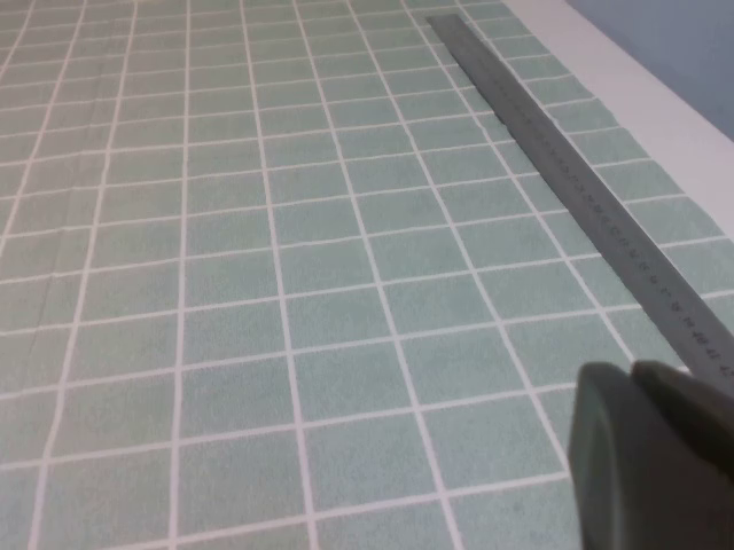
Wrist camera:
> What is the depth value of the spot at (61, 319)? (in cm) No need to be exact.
About 33 centimeters
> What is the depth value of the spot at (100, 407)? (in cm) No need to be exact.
About 29 centimeters
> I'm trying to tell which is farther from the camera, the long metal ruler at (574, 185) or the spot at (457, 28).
The spot at (457, 28)
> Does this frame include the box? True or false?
False
